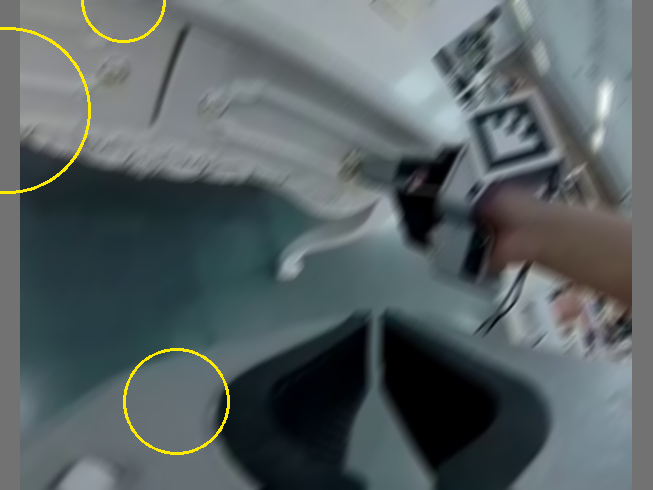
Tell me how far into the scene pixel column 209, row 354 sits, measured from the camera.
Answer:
8.3 cm
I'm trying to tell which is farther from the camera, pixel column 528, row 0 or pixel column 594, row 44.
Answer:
pixel column 528, row 0
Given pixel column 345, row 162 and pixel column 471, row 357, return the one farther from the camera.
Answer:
pixel column 345, row 162
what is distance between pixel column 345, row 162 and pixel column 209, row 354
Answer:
26.8 cm
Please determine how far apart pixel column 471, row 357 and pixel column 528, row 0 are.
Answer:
511.7 cm
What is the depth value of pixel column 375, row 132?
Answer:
26.5 cm
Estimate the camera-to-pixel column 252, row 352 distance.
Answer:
8.5 cm
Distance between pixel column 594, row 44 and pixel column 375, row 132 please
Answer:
407.5 cm
